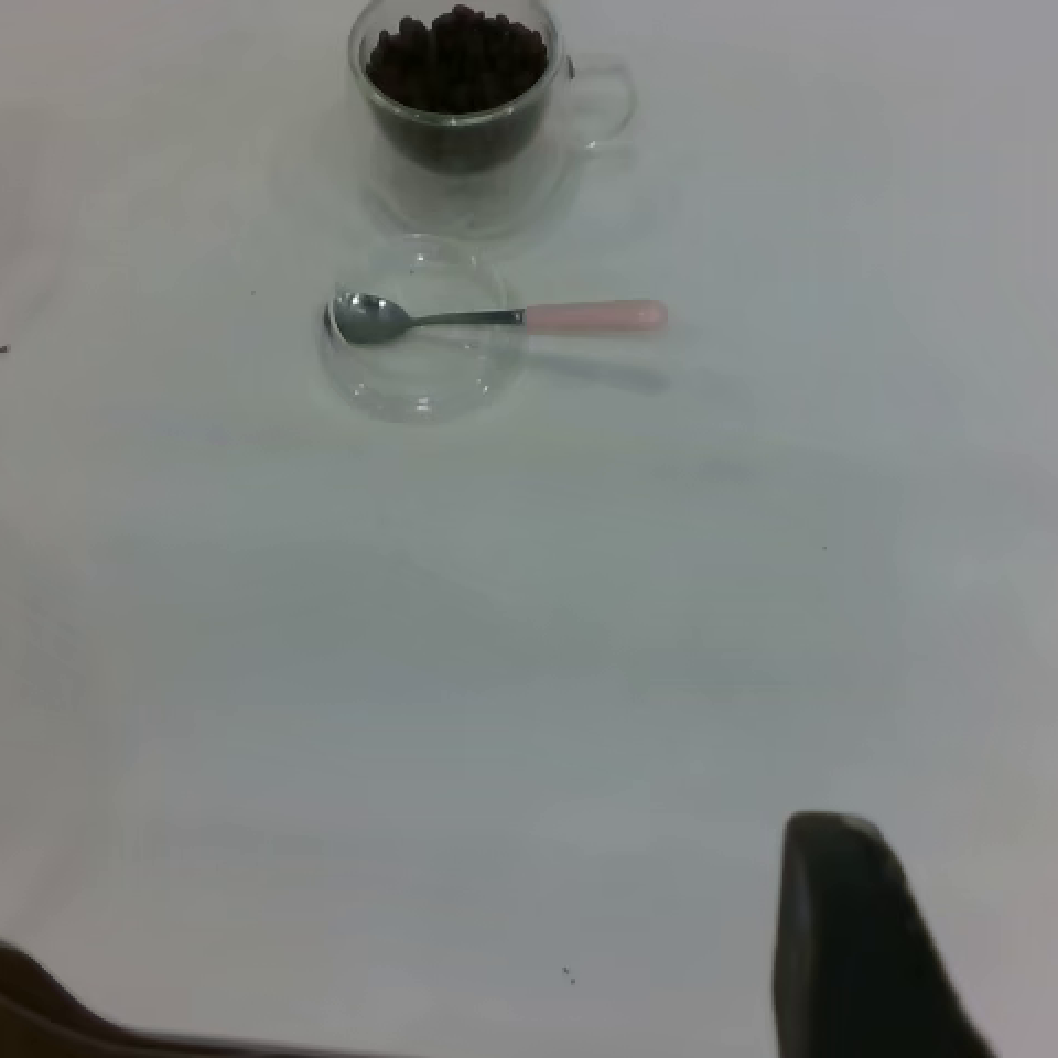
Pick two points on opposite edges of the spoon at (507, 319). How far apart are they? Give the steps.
Physical span ≈ 14.2 cm
Opposite edges: (333, 319), (666, 319)
Span in the image = 666 - 333 = 333 px
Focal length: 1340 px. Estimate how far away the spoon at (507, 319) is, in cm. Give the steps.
Depth = focal length * physical span / span in the image = 1340 * 14.2 / 333 = 57.1 cm
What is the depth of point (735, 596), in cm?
51.2
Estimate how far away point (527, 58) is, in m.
0.553
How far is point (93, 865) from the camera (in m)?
0.470
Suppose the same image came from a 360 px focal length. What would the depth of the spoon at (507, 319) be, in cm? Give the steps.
Depth = focal length * physical span / span in the image = 360 * 14.2 / 333 = 15.4 cm
